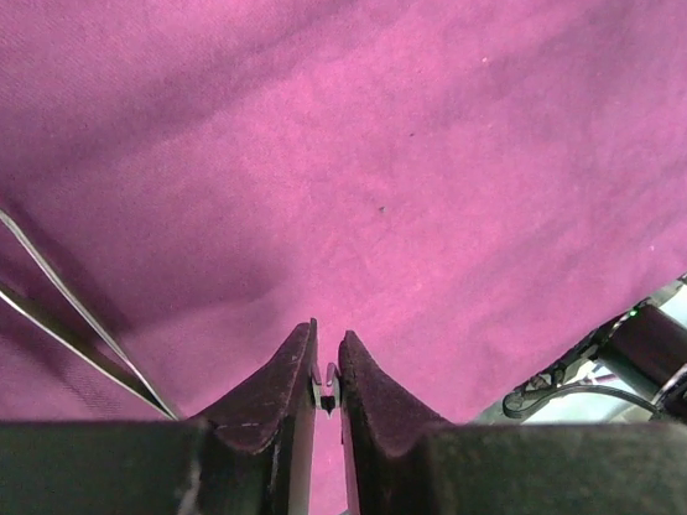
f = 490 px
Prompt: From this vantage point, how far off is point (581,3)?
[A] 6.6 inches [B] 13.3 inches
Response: [A]

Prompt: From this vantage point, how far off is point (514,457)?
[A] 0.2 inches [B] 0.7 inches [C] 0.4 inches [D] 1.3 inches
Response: [D]

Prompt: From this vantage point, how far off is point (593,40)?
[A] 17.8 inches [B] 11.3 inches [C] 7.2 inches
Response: [C]

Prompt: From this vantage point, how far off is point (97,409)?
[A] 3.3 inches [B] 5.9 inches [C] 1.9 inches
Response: [B]

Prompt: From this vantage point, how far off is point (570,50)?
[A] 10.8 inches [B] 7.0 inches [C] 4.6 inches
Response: [B]

